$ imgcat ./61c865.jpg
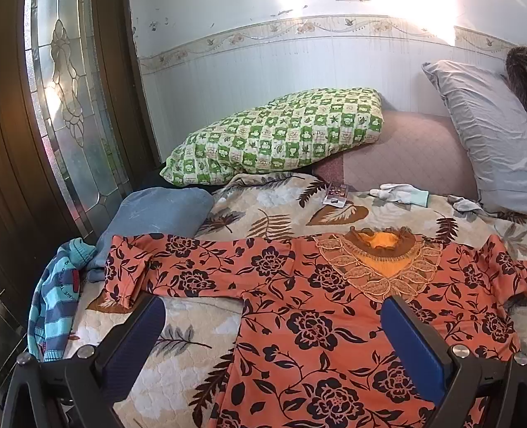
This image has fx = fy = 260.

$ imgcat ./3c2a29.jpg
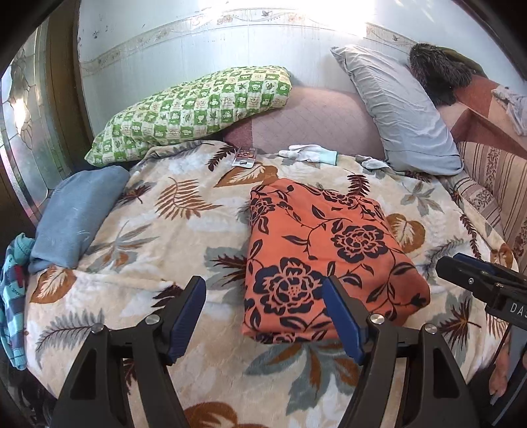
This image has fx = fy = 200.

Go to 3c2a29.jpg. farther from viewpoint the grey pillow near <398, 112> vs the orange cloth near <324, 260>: The grey pillow.
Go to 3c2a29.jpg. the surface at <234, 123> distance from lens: 0.572 m.
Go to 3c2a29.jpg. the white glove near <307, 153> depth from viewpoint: 0.566 m.
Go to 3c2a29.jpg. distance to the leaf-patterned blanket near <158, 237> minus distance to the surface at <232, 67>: -0.331 m.
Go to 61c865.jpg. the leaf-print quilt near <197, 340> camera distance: 0.353 m.
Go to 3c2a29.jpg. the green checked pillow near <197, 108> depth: 0.465 m.
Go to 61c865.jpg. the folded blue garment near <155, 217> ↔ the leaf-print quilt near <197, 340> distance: 0.345 m.
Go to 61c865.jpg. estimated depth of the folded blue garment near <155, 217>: 0.591 m.
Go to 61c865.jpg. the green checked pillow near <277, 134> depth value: 0.682 m.
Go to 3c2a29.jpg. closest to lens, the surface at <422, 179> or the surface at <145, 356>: The surface at <145, 356>.
